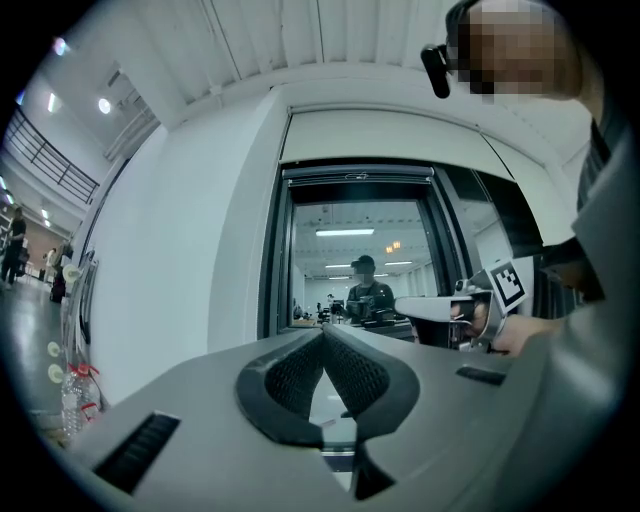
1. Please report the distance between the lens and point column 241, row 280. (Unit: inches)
The depth of point column 241, row 280 is 16.6 in.
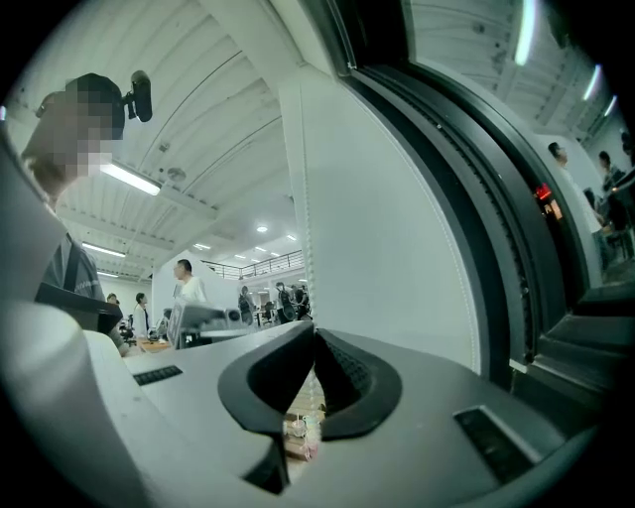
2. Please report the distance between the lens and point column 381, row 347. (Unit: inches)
The depth of point column 381, row 347 is 3.0 in.
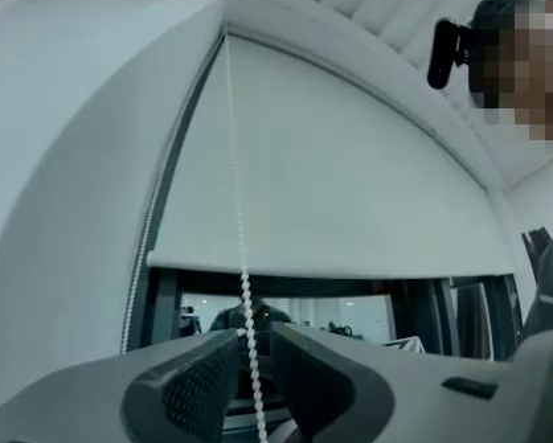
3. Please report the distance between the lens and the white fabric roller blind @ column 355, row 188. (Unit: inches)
The depth of the white fabric roller blind @ column 355, row 188 is 20.2 in.
